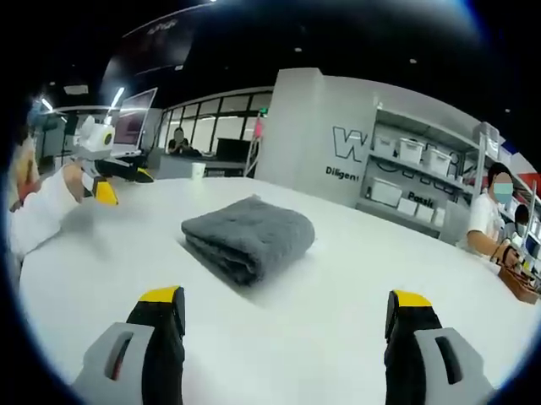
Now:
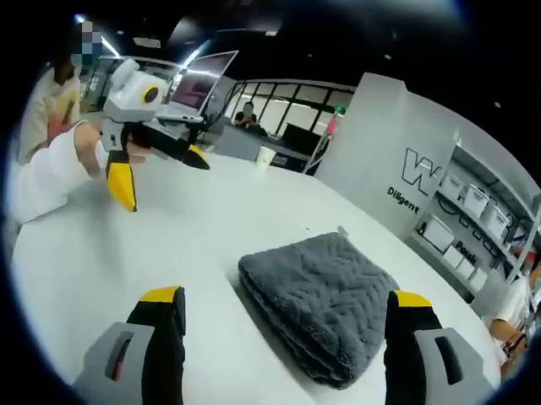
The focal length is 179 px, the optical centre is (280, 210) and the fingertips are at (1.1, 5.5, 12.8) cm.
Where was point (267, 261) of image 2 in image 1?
[201, 220]
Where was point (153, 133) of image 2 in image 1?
[112, 165]
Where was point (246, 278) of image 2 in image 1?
[187, 233]
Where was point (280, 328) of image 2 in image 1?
[213, 254]
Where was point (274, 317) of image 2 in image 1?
[207, 247]
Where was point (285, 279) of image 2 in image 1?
[212, 226]
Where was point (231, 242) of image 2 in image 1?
[178, 225]
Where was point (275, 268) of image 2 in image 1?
[206, 223]
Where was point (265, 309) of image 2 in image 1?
[201, 246]
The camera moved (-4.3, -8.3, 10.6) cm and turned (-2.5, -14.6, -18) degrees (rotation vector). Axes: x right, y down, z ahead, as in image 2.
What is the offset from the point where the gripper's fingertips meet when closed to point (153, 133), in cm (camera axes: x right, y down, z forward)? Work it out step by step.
Same point in image 1: (112, 165)
Lens distortion: too large to triangulate
Estimated depth: about 19.1 cm
Right of the camera: about -18.3 cm
Down from the camera: about -11.1 cm
Offset = (right, down, depth) - fingertips = (-18.3, -11.1, 19.1) - (1.1, 5.5, 12.8) = (-19.4, -16.6, 6.3) cm
Would closing now pinch that exact spot? no
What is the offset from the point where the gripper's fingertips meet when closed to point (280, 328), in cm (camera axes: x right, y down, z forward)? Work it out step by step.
Same point in image 1: (213, 254)
Lens distortion: too large to triangulate
Estimated depth: about 14.8 cm
Right of the camera: about 0.0 cm
Down from the camera: about 11.6 cm
Offset = (right, down, depth) - fingertips = (0.0, 11.6, 14.8) - (1.1, 5.5, 12.8) = (-1.1, 6.1, 2.0) cm
Would closing now pinch that exact spot? no
